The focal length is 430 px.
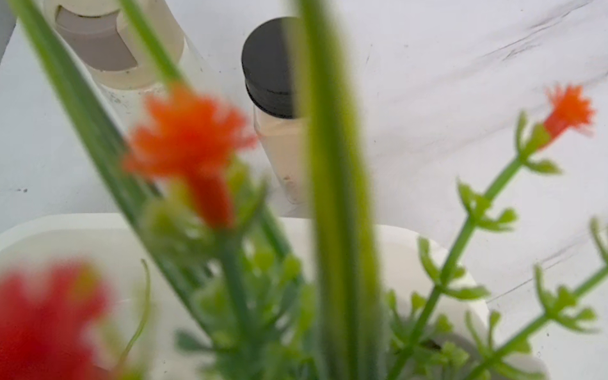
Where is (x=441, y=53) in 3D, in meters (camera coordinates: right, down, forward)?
(0.104, -0.093, 0.314)

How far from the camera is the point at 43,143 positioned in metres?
0.33

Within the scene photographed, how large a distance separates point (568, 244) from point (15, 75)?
39.6 cm

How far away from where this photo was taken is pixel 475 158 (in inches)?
10.88

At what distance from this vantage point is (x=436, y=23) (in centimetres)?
32.6

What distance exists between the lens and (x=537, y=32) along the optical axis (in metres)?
0.31

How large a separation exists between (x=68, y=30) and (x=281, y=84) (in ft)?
0.30

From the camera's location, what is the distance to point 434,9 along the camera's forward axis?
331mm

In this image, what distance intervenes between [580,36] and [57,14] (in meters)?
0.33

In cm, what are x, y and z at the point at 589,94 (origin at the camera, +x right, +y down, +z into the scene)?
(20.4, -6.4, 28.3)

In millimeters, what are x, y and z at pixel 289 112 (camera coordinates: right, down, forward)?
(-4, -31, 196)

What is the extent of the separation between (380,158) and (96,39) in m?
0.16

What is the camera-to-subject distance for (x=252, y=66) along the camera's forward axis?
0.20 meters

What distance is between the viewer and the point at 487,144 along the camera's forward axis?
0.28 m

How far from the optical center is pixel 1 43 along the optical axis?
0.41 m

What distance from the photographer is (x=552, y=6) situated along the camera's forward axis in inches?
12.55
